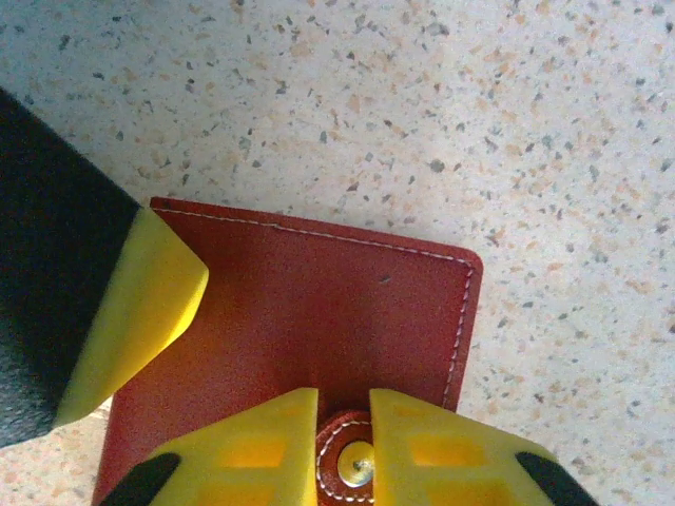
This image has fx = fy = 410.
Q: Which sits further from the lens, the spot at (509, 462) or the card holder at (317, 306)?
A: The card holder at (317, 306)
Q: Estimate depth: the spot at (445, 40).
A: ~11.0cm
Q: Along the viewing direction, how far away is the spot at (581, 416)?
A: ~10.9cm
Q: Range to the spot at (452, 283)?
A: ~10.7cm
Q: How far is the spot at (509, 462) to the card holder at (317, 306)?
A: ~5.8cm
Q: Estimate the true distance between the spot at (445, 40) and the spot at (308, 124).
A: ~4.3cm
Q: Looking at this photo, what's the depth of the spot at (281, 312)?
A: ~10.6cm
